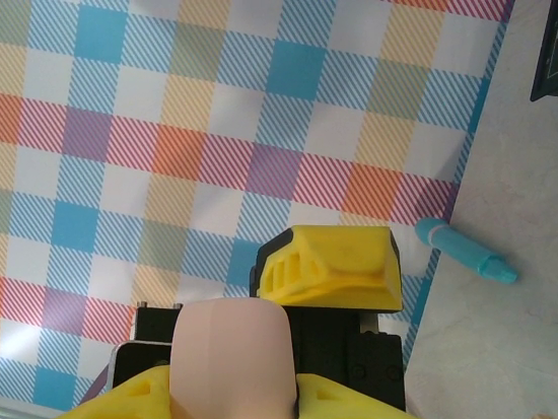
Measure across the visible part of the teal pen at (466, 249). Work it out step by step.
True size ≈ 3.3 cm
Endpoints: (460, 262), (472, 240)
Apparent size = √((472 − 460)² + (262 − 240)²) = 25 px
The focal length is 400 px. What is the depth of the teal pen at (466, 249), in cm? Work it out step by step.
Distance = focal length × true size / apparent size = 400 × 3.3 / 25 = 52.8 cm
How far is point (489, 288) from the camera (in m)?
0.494
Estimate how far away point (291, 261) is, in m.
0.138
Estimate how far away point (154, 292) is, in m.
0.768
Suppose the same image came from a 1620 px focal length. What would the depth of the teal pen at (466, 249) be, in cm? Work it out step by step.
Distance = focal length × true size / apparent size = 1620 × 3.3 / 25 = 213.8 cm
